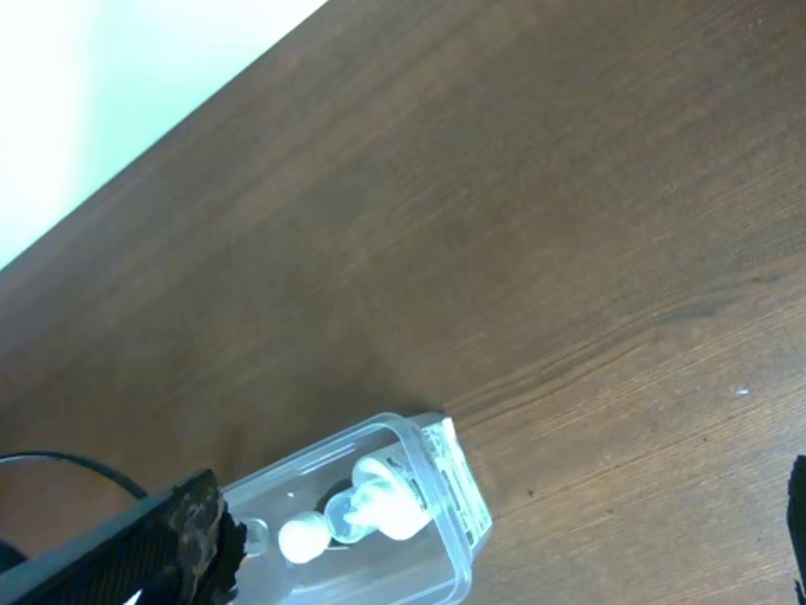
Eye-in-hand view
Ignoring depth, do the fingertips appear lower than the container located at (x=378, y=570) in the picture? no
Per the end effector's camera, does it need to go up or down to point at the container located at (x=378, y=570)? down
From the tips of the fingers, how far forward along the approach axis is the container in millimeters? 263
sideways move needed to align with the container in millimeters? left 94
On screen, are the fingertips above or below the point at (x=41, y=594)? above
